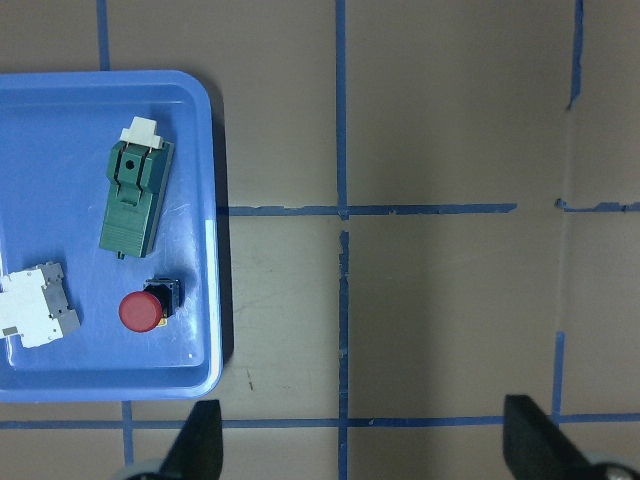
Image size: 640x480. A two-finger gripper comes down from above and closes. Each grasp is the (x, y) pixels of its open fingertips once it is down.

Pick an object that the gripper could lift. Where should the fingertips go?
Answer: [[131, 280], [168, 328]]

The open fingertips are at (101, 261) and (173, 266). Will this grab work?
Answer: No

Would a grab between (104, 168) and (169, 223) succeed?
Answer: Yes

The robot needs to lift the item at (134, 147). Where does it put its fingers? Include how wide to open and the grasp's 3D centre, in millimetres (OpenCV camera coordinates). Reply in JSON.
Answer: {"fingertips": [[106, 182], [170, 198]], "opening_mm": 66, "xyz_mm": [-186, -52, 469]}

